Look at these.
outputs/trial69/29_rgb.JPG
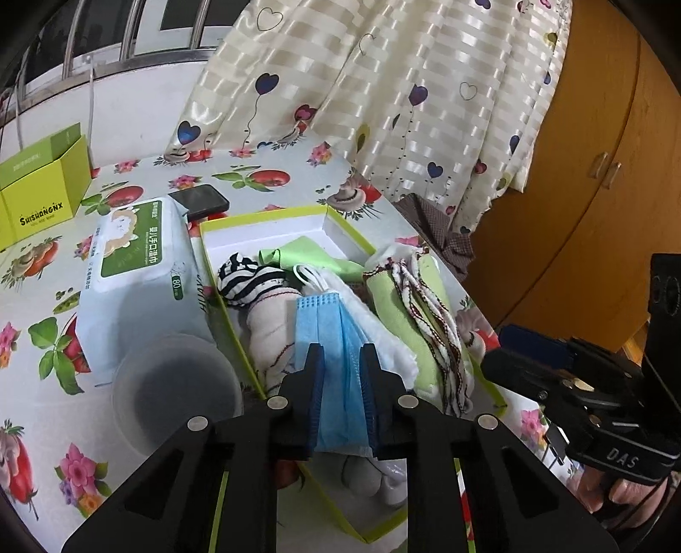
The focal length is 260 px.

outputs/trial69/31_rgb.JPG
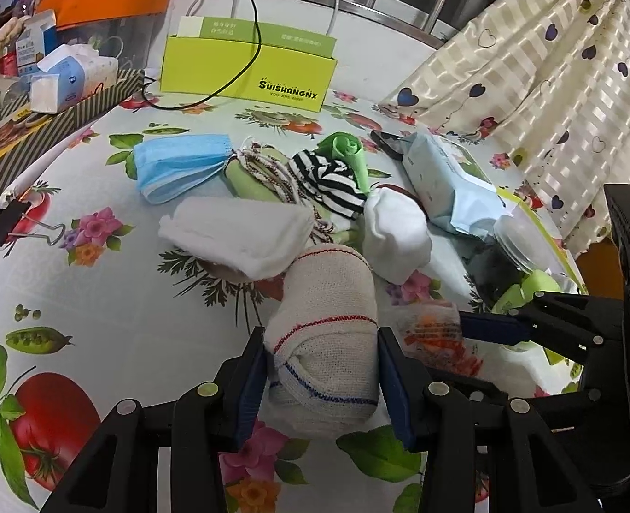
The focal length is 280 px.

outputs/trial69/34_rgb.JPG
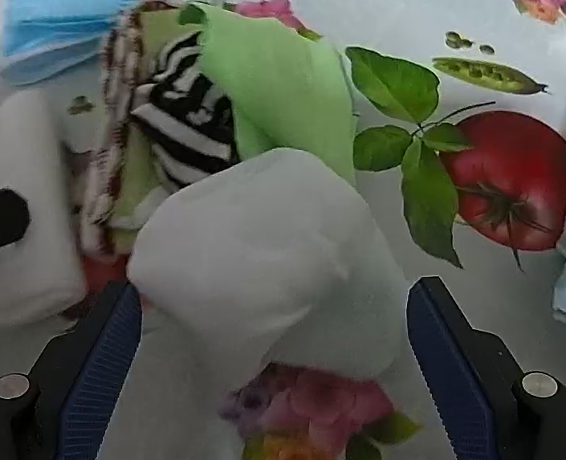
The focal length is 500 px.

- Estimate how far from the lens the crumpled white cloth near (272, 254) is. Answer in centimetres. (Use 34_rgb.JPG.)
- Its depth is about 12.0 cm.
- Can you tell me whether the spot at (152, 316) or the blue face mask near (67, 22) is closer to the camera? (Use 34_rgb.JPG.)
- Going with the spot at (152, 316).
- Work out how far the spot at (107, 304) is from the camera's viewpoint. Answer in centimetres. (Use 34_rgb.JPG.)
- 10.6 cm from the camera.
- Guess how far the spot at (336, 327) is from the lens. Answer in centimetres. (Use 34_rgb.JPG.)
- That's 13.0 cm.
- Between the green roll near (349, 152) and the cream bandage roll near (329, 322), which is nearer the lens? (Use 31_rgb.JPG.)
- The cream bandage roll is closest.
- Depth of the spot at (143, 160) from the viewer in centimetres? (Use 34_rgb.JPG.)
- It's roughly 15.7 cm from the lens.
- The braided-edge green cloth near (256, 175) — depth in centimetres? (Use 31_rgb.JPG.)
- About 19.5 cm from the camera.
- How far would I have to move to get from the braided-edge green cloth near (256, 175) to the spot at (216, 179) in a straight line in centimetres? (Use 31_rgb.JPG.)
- Close to 5.5 cm.
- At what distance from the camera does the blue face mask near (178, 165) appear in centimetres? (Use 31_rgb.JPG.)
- It's roughly 19.7 cm from the lens.
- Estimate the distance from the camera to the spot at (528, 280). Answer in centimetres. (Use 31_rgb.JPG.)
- 18.5 cm, roughly.
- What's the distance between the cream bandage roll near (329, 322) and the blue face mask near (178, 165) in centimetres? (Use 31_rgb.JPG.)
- About 17.6 cm, straight-line.
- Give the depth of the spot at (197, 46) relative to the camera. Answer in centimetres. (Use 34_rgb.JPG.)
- About 15.1 cm from the camera.
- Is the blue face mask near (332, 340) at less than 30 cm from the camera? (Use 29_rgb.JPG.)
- yes
